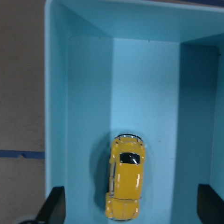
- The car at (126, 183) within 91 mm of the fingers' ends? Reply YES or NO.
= NO.
